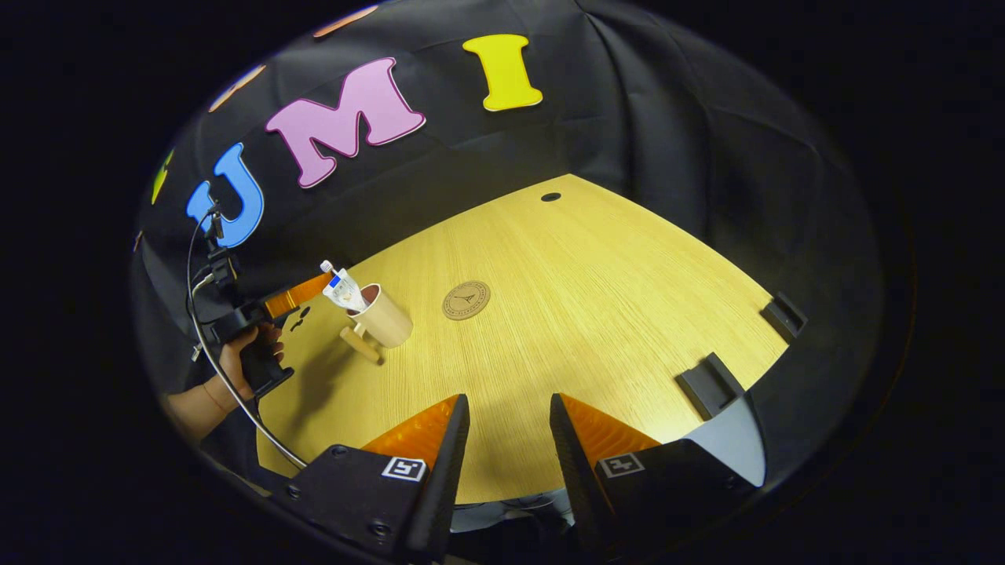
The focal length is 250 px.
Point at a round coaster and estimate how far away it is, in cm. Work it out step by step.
Position in the image: (465, 300)
Edge pixels: (445, 314), (487, 286)
Size in the image = sqrt((487 - 445)^2 + (314 - 286)^2) = 50 px
Physical size: about 9.0 cm
Distance = focal length * physical size / size in the image = 250 * 9.0 / 50 = 45.0 cm
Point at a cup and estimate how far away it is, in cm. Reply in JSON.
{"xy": [381, 320], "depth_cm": 36.2}
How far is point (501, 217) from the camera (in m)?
0.62
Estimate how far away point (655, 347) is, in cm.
26.0
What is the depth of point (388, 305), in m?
0.37
